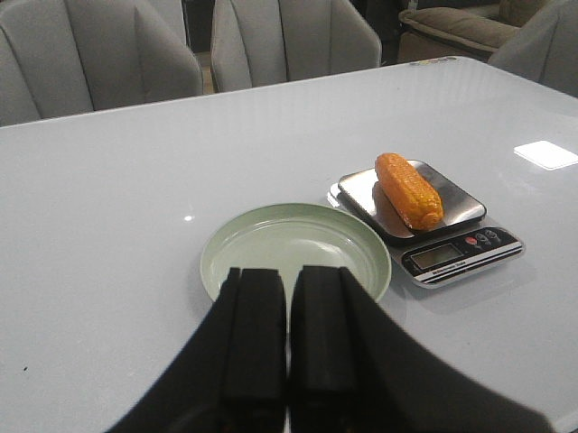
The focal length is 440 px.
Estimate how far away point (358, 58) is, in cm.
124.5
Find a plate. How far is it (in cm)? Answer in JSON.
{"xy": [287, 236], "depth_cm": 52.4}
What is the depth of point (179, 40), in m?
1.083
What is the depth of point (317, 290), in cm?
10.4
